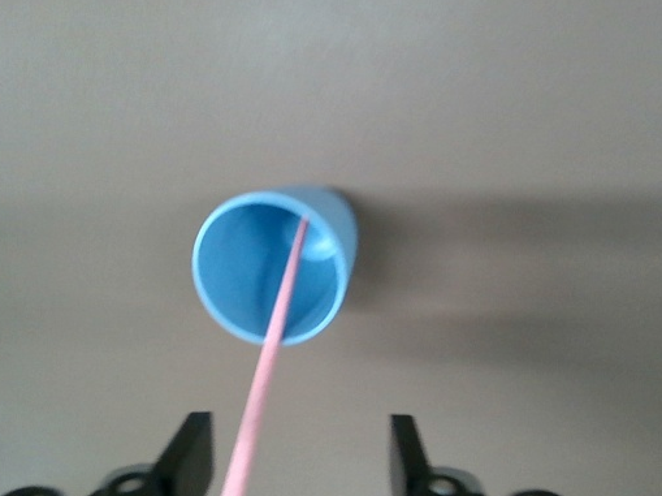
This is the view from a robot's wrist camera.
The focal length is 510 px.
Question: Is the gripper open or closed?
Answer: It is open

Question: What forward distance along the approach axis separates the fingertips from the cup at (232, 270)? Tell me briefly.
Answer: Roughly 12.8cm.

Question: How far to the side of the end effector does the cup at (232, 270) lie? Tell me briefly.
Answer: 4.8cm left.

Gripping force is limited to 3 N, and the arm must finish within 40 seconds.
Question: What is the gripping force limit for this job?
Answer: 3 N

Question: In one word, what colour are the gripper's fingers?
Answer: Black

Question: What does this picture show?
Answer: A slender pink stick pokes out of a blue cup on a plain greyish surface, with two black gripper fingers at the bottom edge.

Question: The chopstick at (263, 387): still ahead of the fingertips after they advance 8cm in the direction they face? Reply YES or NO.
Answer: NO

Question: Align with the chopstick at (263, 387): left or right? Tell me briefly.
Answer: Should be left.

